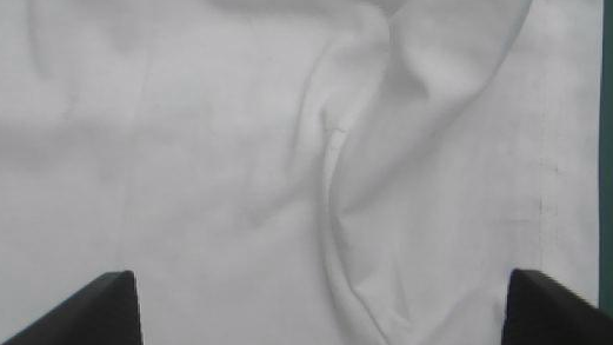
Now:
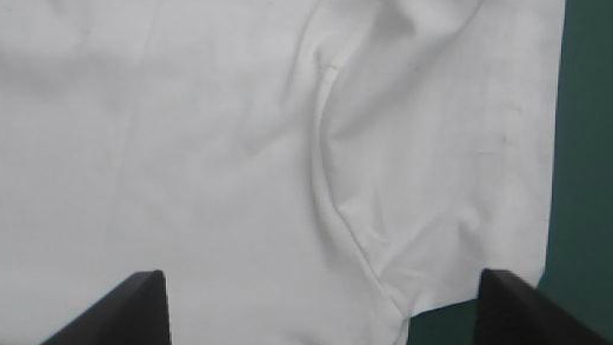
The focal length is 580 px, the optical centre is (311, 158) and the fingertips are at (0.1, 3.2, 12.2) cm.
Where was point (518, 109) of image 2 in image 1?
[554, 168]
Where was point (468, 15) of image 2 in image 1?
[489, 75]
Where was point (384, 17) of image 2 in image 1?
[393, 74]
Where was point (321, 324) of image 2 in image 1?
out of view
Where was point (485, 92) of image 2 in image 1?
[514, 150]
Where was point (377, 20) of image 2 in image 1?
[386, 76]
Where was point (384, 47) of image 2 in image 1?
[395, 108]
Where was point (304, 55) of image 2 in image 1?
[308, 116]
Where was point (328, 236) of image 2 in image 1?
[345, 319]
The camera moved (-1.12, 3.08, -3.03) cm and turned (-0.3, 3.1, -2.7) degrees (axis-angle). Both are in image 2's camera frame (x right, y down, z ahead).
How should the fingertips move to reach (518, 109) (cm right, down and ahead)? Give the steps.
Same point in image 1: (554, 168)
Lens distortion: small
Without the rotation = (554, 168) rotated by (0.3, -3.1, 2.7) degrees = (517, 175)
Shift in y = 175 - 109 = 66 px
Pixels from centre = 175 - 158 = 17 px
Depth = (focal length * move down - pixels from centre * move ahead) / shift = (580 * 3.08 - 17 * (-3.03)) / 66 = (1786.4 - (-51.51)) / 66 = 1837.91 / 66 = 27.8 cm
Right of the camera = (x - centre x) * depth / focal length = (518 - 311) * 27.8 / 580 = 9.9 cm
Down from the camera = (y - centre y) * depth / focal length = (109 - 158) * 27.8 / 580 = -2.3 cm
From the fingertips = (right, down, depth) - fingertips = (9.9, -2.3, 27.8) - (0.1, 3.2, 12.2) = (9.8, -5.5, 15.6) cm
Between the fingers? no
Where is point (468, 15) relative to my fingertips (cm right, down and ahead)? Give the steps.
Same point in image 1: (489, 75)
Lens distortion: small
Without the rotation = (489, 75) rotated by (0.3, -3.1, 2.7) degrees = (459, 81)
Shift in y = 81 - 15 = 66 px
Pixels from centre = 81 - 158 = -77 px
Depth = (focal length * move down - pixels from centre * move ahead) / shift = (580 * 3.08 - (-77) * (-3.03)) / 66 = (1786.4 - 233.31) / 66 = 1553.09 / 66 = 23.5 cm
Right of the camera = (x - centre x) * depth / focal length = (468 - 311) * 23.5 / 580 = 6.4 cm
Down from the camera = (y - centre y) * depth / focal length = (15 - 158) * 23.5 / 580 = -5.8 cm
From the fingertips = (right, down, depth) - fingertips = (6.4, -5.8, 23.5) - (0.1, 3.2, 12.2) = (6.3, -9.0, 11.3) cm
Between the fingers? no
